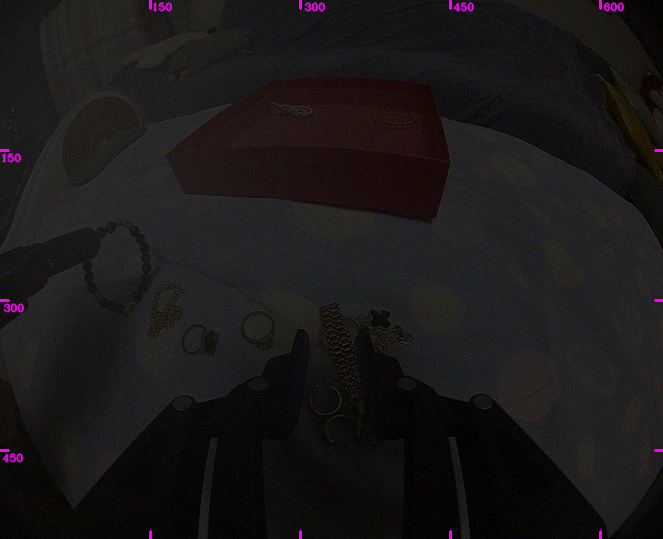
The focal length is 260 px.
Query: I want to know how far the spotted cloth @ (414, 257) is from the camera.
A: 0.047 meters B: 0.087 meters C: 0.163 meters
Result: C
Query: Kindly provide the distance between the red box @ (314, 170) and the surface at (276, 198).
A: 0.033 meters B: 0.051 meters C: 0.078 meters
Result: B
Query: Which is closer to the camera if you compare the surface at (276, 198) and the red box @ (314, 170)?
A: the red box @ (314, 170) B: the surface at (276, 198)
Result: A
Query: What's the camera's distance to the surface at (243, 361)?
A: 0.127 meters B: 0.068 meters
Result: A
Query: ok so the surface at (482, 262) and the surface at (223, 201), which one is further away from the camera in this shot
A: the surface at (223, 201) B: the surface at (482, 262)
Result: A
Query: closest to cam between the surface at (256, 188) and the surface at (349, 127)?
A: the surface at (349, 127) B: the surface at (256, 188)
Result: B
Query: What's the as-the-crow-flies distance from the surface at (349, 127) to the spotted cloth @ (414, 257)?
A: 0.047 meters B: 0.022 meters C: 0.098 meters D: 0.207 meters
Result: D
